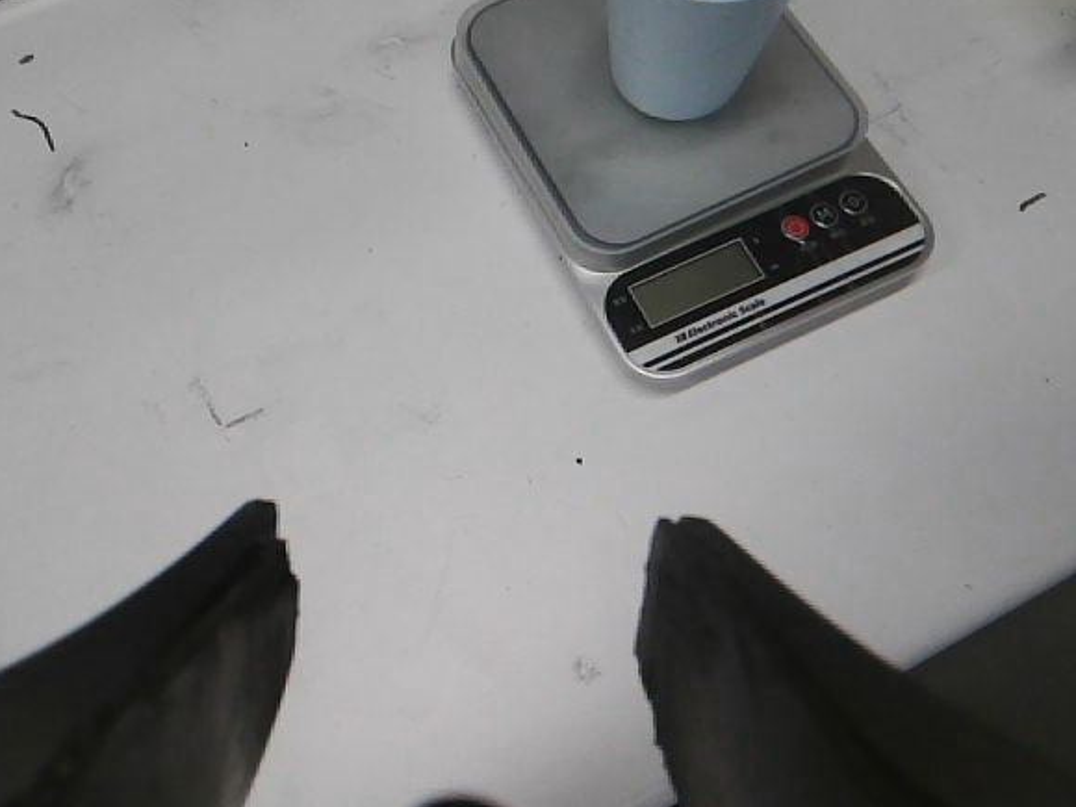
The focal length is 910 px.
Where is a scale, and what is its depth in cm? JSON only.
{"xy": [718, 234], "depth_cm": 38.9}
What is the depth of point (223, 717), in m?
0.10
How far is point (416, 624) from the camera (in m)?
0.35
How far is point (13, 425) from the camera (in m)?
0.39
